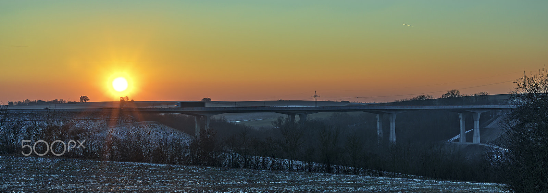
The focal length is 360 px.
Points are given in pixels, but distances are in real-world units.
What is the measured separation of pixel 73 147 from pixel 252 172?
2563 centimetres

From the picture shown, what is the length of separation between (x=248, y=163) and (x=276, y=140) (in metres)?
12.6

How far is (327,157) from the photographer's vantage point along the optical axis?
6391 centimetres

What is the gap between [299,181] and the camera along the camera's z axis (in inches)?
1275

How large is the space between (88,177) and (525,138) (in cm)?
2869

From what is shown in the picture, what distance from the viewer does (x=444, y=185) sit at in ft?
115

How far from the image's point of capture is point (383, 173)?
60.2 m

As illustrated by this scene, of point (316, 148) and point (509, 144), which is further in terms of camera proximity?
point (316, 148)

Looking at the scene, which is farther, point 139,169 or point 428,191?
point 139,169

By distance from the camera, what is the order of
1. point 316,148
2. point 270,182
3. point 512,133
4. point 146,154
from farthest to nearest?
point 316,148 → point 146,154 → point 270,182 → point 512,133

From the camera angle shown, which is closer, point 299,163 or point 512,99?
point 512,99

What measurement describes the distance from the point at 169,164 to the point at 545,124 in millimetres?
35526

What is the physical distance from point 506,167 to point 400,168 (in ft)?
162

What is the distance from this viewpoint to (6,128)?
5266cm

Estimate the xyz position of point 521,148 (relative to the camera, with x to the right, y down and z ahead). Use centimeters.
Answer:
(1372, 286, 1978)

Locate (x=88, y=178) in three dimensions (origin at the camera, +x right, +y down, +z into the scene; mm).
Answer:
(-13445, 5959, 25906)

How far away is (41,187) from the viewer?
20.9 m

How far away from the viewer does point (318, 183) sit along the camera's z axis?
3083cm

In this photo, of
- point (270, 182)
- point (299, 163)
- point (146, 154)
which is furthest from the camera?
point (299, 163)

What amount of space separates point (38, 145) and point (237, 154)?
1099 inches

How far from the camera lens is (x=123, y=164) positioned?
1449 inches

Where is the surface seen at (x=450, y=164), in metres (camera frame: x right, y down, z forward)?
(34.86, 13.41, 70.69)

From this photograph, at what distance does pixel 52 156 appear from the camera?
40438mm
